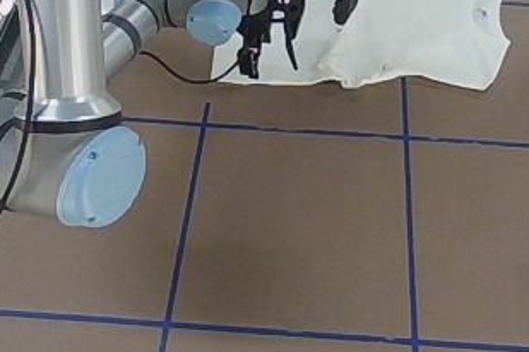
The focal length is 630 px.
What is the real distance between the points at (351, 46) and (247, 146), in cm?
33.2
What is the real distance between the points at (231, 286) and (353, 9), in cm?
69.8
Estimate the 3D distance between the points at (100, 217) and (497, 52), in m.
0.972
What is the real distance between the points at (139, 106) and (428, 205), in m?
0.599
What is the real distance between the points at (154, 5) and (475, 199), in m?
0.655
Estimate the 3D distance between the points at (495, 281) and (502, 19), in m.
0.640
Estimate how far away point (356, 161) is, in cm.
119.9
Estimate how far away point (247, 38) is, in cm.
116.2
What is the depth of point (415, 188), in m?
1.167
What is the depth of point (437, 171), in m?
1.190
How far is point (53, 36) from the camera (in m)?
0.658
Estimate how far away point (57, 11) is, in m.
0.651
